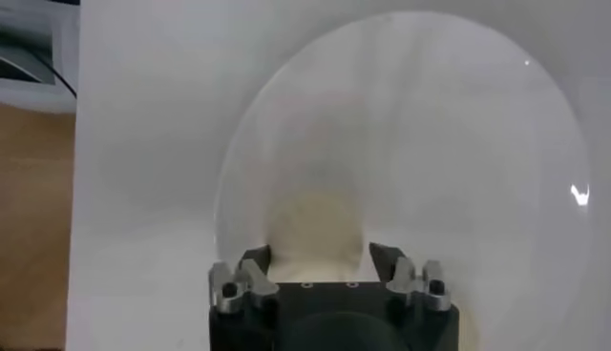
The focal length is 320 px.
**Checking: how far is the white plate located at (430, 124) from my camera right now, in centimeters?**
25.3

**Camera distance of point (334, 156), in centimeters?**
24.4

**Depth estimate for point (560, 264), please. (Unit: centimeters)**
27.9

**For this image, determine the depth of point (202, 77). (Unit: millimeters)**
231

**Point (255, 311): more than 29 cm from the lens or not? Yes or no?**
No

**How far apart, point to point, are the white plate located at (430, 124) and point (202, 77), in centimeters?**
17.9

